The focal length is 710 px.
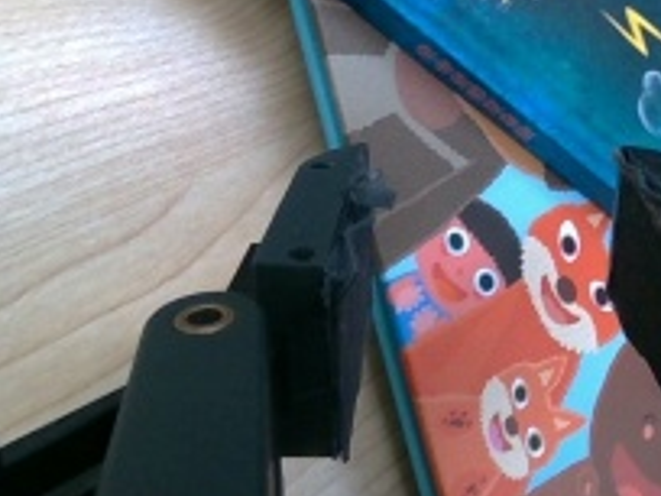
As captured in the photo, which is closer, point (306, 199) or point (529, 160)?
point (306, 199)

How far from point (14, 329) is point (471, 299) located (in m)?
0.078

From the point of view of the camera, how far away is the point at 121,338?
0.129 meters

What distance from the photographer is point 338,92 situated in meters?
0.126

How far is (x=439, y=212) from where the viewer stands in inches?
5.12

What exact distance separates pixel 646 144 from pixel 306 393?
0.099 m

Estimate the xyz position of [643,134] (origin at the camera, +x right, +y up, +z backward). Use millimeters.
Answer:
(66, 24, -140)

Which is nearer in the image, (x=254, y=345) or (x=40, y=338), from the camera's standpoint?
(x=254, y=345)

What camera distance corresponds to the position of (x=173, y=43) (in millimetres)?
137

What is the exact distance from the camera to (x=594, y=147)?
136mm

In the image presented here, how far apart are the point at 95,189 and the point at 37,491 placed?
0.228ft

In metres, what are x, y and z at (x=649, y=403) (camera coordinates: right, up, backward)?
(0.067, -0.033, -0.143)

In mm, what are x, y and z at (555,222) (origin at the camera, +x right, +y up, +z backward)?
(46, 5, -139)

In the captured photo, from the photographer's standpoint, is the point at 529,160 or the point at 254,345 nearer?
the point at 254,345

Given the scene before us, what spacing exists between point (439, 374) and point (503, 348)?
0.048 ft

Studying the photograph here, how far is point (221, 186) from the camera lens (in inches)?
5.42

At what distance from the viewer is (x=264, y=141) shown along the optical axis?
141 mm

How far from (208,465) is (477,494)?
83mm

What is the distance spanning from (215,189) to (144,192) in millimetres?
13

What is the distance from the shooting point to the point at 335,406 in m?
0.082

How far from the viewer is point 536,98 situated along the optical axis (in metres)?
0.131
